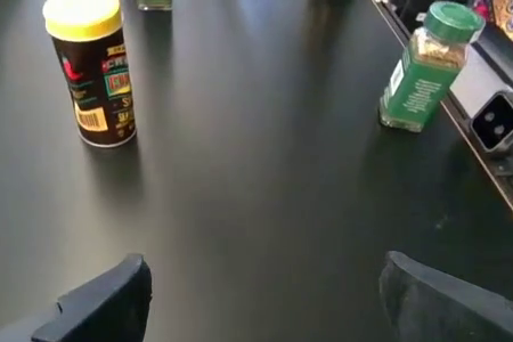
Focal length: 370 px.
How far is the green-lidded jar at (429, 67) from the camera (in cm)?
31.8
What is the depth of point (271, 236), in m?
0.277
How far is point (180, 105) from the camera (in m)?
0.353
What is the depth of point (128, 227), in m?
0.269
